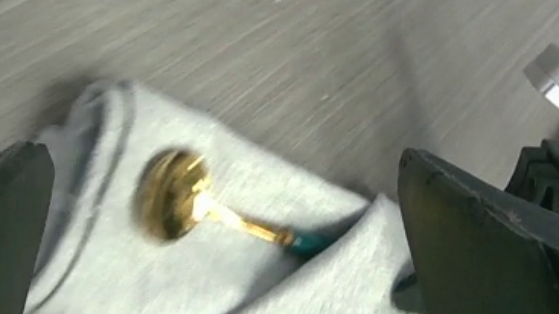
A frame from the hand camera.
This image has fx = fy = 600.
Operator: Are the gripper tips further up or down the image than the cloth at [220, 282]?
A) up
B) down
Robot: A)
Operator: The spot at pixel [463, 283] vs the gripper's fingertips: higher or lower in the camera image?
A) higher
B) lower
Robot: B)
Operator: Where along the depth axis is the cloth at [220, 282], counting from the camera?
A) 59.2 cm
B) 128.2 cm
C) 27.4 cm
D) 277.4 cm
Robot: C)
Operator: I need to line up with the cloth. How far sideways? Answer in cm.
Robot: Left: 0.4 cm.
